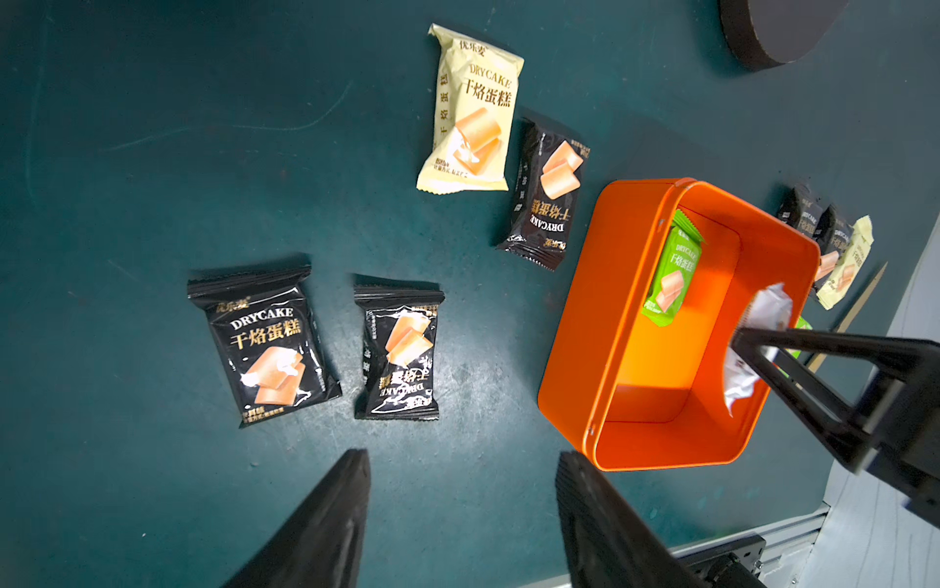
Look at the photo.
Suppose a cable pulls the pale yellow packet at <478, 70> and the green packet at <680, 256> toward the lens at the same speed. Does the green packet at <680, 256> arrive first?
No.

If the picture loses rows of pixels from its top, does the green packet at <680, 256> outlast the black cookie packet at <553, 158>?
Yes.

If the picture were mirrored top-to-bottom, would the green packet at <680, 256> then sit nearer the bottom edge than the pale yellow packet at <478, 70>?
No.

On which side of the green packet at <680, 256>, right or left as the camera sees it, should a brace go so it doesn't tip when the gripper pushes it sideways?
Right.

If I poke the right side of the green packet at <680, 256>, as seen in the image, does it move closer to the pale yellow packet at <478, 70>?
Yes.

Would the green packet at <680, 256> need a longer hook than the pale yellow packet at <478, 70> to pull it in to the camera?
Yes.

